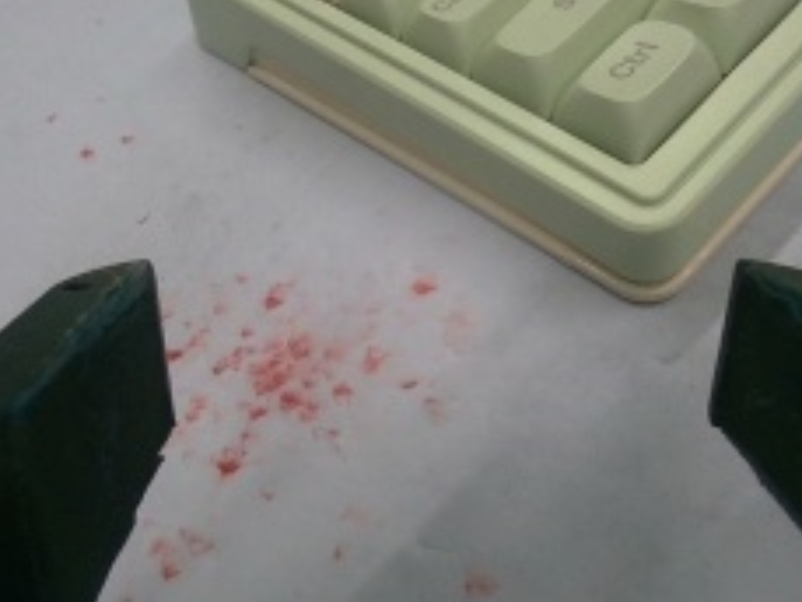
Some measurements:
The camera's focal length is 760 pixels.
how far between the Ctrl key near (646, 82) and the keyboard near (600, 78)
0.7 centimetres
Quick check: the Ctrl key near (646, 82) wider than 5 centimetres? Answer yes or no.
no
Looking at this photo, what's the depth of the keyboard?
12.2 centimetres
